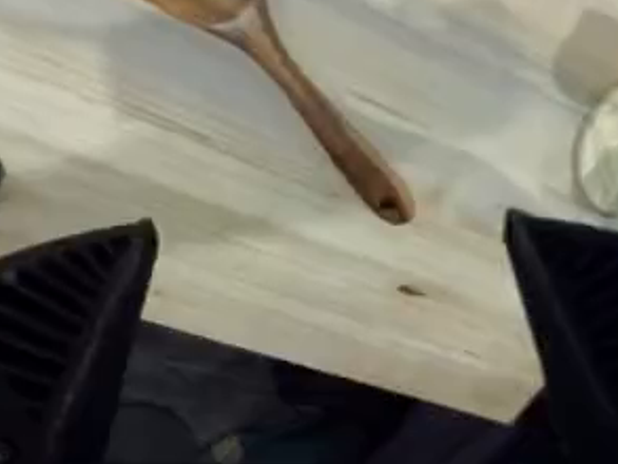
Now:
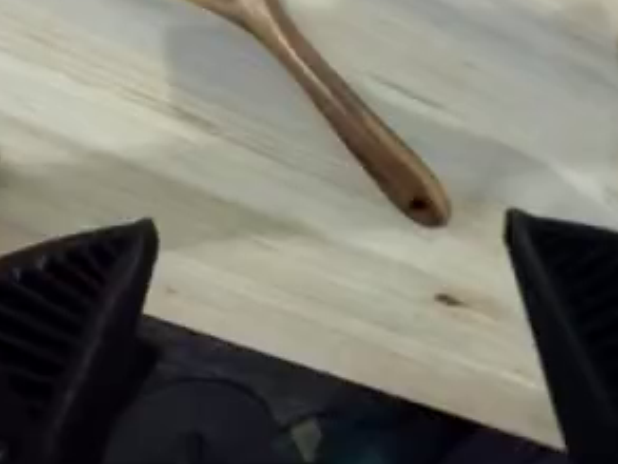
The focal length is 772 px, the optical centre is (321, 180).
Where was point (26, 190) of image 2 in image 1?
[28, 203]
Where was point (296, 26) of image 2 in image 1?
[285, 47]
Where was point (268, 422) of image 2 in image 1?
[191, 443]
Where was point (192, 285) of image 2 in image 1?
[175, 286]
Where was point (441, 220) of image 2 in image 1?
[407, 217]
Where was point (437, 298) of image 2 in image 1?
[400, 289]
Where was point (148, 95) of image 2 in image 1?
[148, 111]
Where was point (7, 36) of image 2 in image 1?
[20, 58]
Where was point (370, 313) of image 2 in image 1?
[339, 305]
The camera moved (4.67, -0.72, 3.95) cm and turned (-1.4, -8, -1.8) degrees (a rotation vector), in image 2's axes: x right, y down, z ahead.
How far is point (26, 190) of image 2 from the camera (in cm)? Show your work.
In image 1: (28, 203)
Lens distortion: small
Without the rotation = (28, 203) rotated by (1.4, 8, 1.8) degrees = (146, 176)
Parallax in x = 146 - 26 = 120 px
Pixels from centre = 146 - 321 = -175 px
Depth = (focal length * move right - pixels from centre * move ahead) / parallax = (772 * 4.67 - (-175) * 3.95) / 120 = (3605.24 - (-691.25)) / 120 = 4296.49 / 120 = 35.8 cm
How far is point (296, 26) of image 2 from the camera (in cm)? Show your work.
In image 1: (285, 47)
Lens distortion: small
Without the rotation = (285, 47) rotated by (1.4, 8, 1.8) degrees = (398, 28)
Parallax in x = 398 - 296 = 102 px
Pixels from centre = 398 - 321 = 77 px
Depth = (focal length * move right - pixels from centre * move ahead) / parallax = (772 * 4.67 - 77 * 3.95) / 102 = (3605.24 - 304.15) / 102 = 3301.09 / 102 = 32.4 cm
